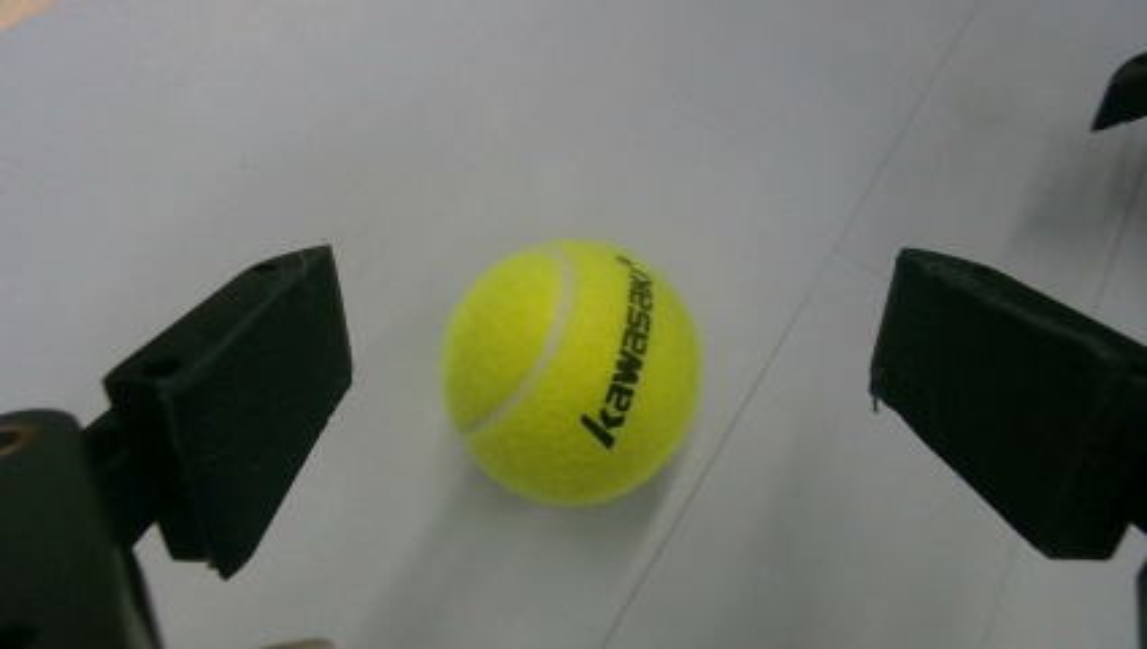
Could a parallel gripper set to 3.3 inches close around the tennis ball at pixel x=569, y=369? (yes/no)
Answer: Yes.
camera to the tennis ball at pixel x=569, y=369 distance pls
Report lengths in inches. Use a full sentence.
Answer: The tennis ball at pixel x=569, y=369 lies at roughly 4.8 inches from the camera.
